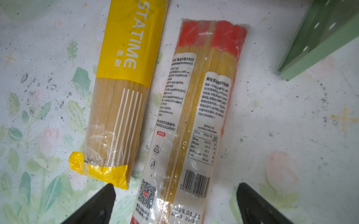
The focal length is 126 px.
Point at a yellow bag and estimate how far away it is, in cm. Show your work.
Location: (124, 87)
Endpoints: (95, 82), (148, 95)
Apparent size = sqrt((148 - 95)^2 + (95 - 82)^2) = 55 px
Physical size ≈ 7.1 cm
Depth = focal length * physical size / apparent size = 126 * 7.1 / 55 = 16.3 cm
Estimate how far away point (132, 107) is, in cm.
16.0
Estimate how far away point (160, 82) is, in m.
0.19
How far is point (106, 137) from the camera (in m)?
0.15
